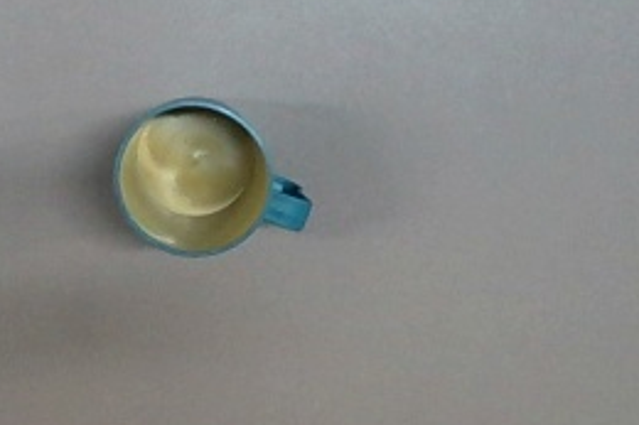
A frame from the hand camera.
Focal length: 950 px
How wide is the cup at pixel [200, 187] from the gripper's point of view?
9 cm
What's the camera depth reading for the cup at pixel [200, 187]?
59 cm
Depth estimate for the handle at pixel [288, 212], please.
57 cm
